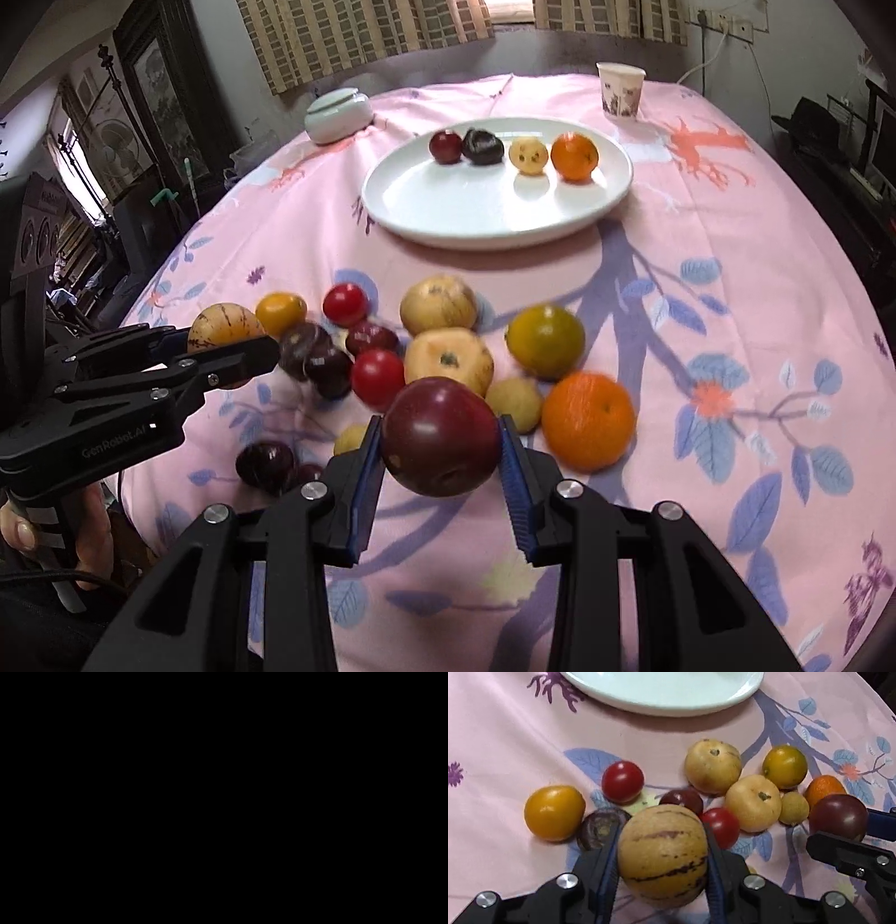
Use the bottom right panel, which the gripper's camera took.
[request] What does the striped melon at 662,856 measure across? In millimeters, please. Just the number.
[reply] 33
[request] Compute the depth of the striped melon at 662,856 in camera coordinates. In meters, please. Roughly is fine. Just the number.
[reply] 0.09
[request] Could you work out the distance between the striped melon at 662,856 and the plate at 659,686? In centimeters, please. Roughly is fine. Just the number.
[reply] 23
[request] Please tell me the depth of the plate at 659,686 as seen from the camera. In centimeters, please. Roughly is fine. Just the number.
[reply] 29
